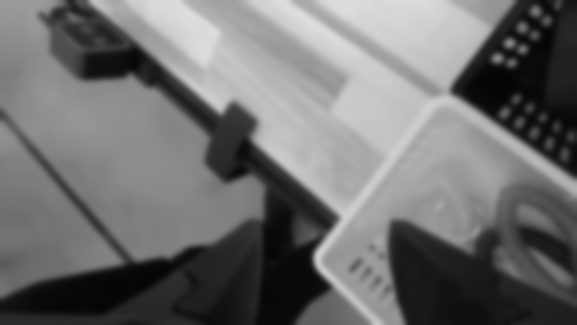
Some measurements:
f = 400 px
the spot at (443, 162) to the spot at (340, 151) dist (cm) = 6.5
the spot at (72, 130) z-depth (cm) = 198.2
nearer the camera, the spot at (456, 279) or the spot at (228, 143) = spot at (456, 279)
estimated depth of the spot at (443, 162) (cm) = 22.1
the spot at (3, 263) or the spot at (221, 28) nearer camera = spot at (221, 28)
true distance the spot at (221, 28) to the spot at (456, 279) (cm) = 25.7
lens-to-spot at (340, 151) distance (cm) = 25.9
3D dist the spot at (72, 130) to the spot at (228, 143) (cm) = 197.4
